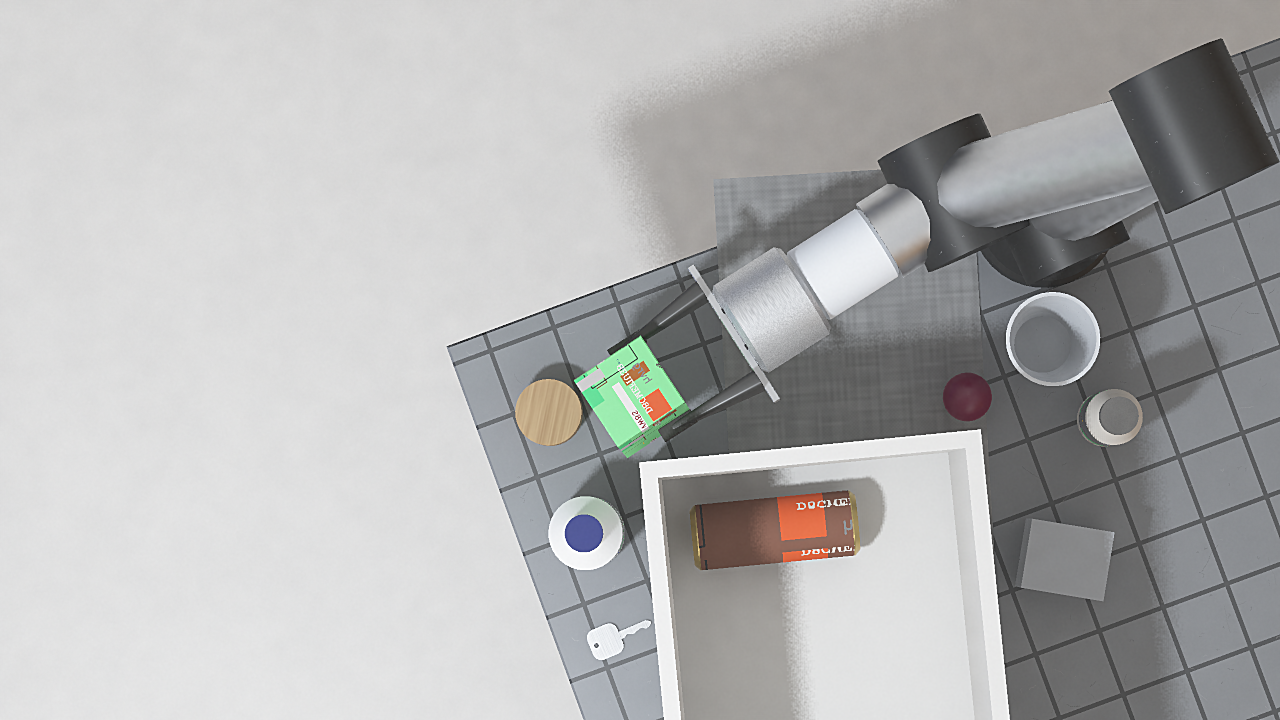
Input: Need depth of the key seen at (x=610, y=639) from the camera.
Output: Around 310 centimetres.
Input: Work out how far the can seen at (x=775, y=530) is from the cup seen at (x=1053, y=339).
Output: My estimate is 28 centimetres.
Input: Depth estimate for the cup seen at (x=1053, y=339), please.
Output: Looks like 310 centimetres.
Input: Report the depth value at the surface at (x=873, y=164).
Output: Depth: 371 centimetres.
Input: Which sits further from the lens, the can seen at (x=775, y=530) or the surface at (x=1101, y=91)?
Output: That's the surface at (x=1101, y=91).
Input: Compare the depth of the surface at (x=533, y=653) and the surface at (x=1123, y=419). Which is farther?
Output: The surface at (x=533, y=653) sits farther back.
